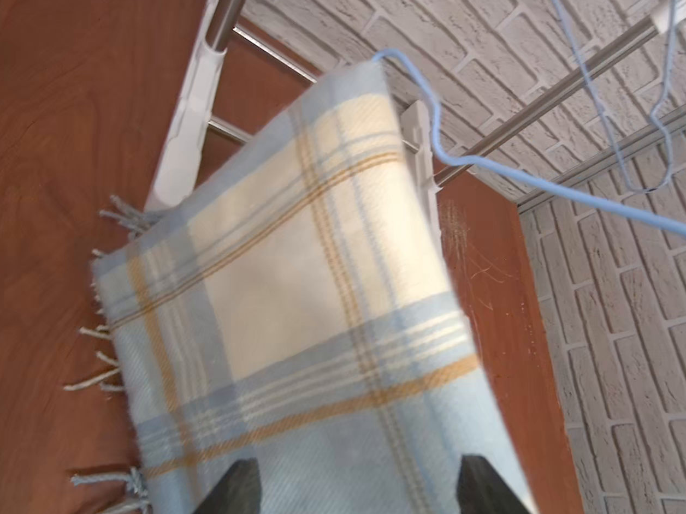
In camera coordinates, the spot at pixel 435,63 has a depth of 65 cm.
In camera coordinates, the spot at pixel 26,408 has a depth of 27 cm.
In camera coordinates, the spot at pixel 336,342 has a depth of 19 cm.
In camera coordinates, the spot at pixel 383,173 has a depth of 19 cm.
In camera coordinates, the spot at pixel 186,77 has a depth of 40 cm.
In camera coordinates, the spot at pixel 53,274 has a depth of 30 cm.
